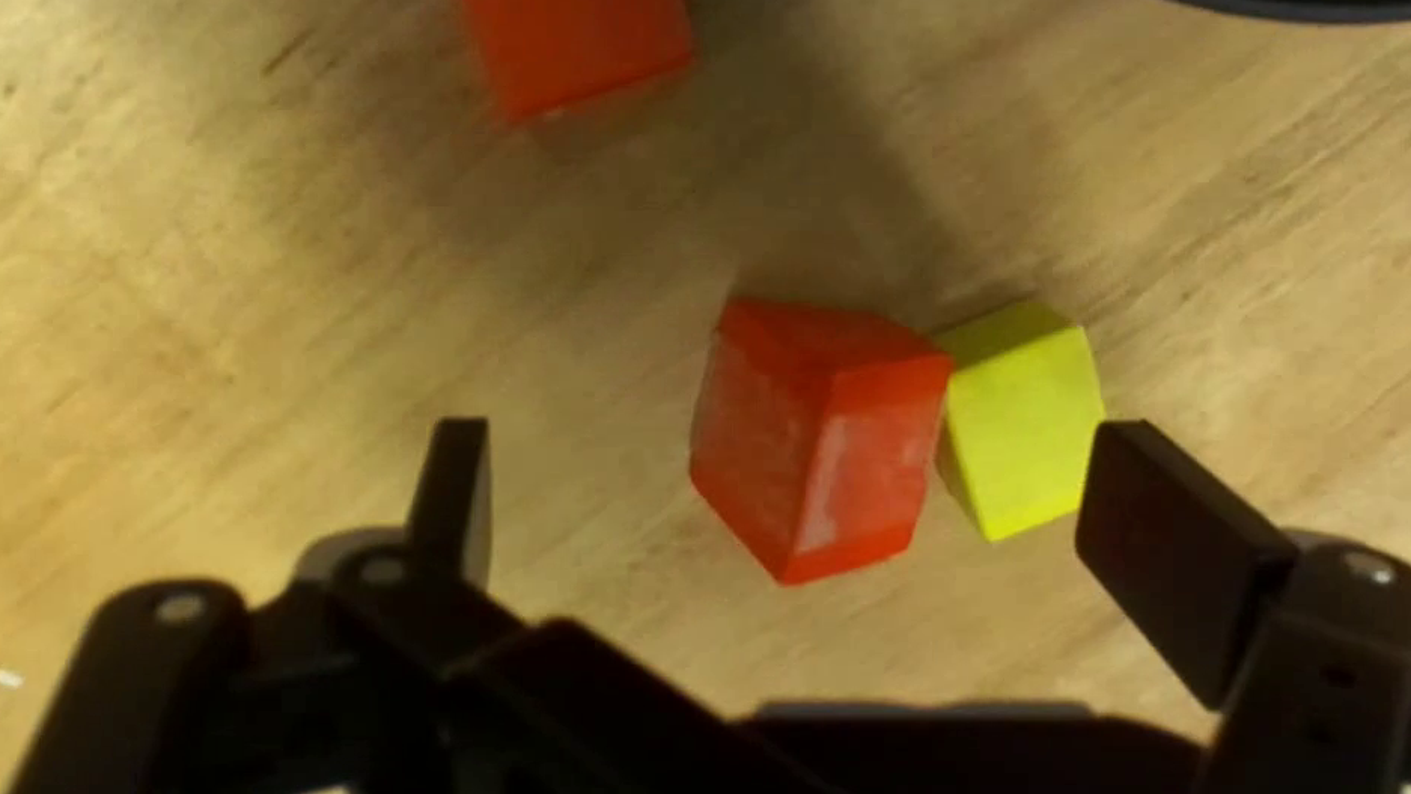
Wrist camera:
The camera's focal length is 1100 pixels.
The camera depth at the yellow-green block at (1026, 398) is 0.199 meters.
The camera depth at the red cubic block at (818, 410) is 0.179 meters.
The red cubic block at (818, 410) is roughly 0.044 meters across.
The distance separating the yellow-green block at (1026, 398) and the red cubic block at (818, 410) is roughly 0.046 meters.
